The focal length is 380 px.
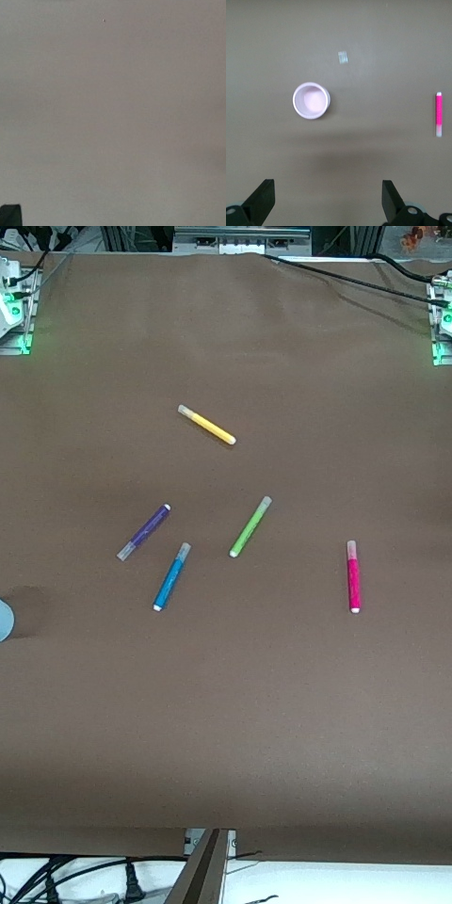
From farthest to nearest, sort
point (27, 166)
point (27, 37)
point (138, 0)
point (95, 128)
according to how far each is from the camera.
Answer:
point (27, 166) > point (95, 128) > point (27, 37) > point (138, 0)

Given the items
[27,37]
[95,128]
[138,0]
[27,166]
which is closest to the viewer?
[138,0]

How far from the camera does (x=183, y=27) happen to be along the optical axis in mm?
553

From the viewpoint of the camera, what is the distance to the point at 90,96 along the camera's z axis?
0.62m

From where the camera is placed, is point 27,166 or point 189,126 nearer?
point 189,126

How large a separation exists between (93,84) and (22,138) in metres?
0.16

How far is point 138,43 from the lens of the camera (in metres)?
0.57

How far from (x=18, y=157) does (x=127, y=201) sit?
205mm

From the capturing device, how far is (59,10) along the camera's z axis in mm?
573

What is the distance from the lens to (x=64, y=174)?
692 millimetres

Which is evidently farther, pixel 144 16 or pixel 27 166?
pixel 27 166

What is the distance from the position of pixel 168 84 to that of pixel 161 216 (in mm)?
253

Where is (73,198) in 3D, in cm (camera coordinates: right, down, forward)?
(-6.9, 15.0, 71.1)

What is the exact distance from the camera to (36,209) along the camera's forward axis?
2.404 ft

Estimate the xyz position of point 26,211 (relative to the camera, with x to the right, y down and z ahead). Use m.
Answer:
(-0.156, 0.179, 0.739)

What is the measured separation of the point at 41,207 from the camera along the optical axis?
28.71 inches

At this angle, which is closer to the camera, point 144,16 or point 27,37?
point 144,16

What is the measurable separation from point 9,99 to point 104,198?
9.41 inches

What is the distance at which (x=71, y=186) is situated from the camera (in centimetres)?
70.0

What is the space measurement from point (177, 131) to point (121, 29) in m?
0.19

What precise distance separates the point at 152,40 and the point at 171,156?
20.2 centimetres

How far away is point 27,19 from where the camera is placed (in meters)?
0.59

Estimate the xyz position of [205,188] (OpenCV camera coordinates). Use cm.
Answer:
(16.2, 13.1, 66.1)
